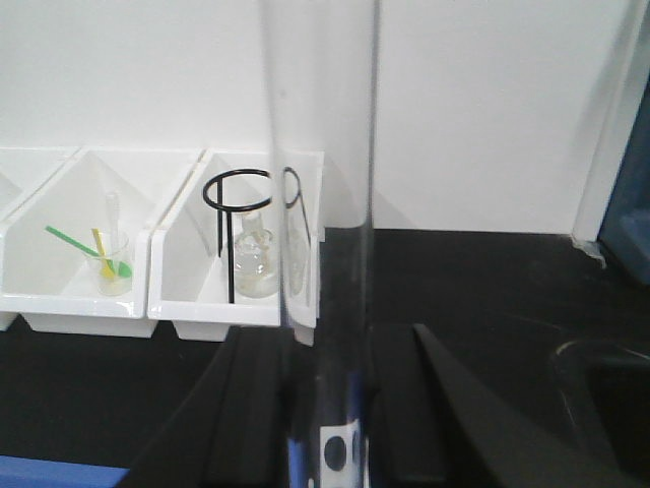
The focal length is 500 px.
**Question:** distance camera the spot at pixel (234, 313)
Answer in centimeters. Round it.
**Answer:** 48 cm from the camera.

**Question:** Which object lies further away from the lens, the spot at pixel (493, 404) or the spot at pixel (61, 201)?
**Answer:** That's the spot at pixel (61, 201).

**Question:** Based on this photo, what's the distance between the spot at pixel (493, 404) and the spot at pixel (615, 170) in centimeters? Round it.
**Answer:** Best guess: 61 cm.

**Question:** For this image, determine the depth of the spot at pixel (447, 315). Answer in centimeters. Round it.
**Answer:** About 56 cm from the camera.

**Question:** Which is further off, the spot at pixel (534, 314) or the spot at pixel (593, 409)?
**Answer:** The spot at pixel (534, 314) is farther.

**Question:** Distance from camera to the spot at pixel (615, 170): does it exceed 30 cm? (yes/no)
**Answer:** yes

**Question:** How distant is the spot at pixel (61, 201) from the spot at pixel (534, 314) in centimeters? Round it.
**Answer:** Straight line: 54 cm.

